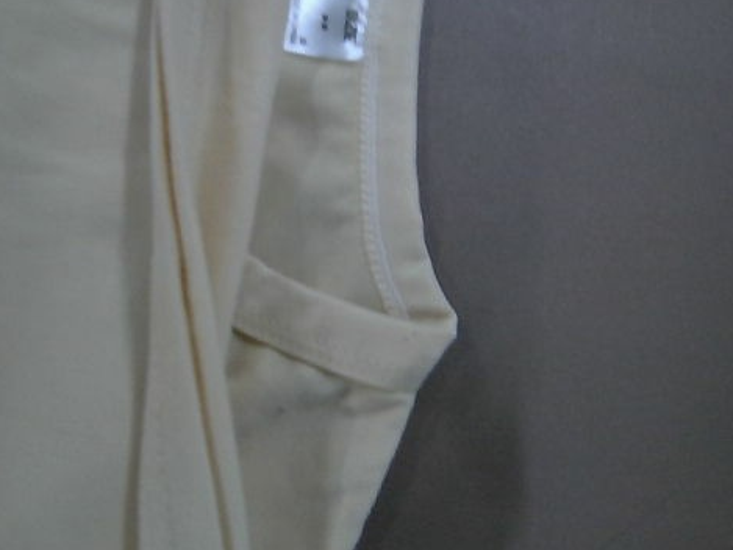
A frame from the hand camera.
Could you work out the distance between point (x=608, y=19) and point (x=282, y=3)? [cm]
9.7cm.
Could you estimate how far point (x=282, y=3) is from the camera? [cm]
19.1cm.
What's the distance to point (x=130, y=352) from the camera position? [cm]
17.4cm.
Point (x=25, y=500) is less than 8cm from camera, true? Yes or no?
No.
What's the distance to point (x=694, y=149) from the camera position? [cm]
21.4cm.
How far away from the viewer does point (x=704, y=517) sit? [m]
0.200m.
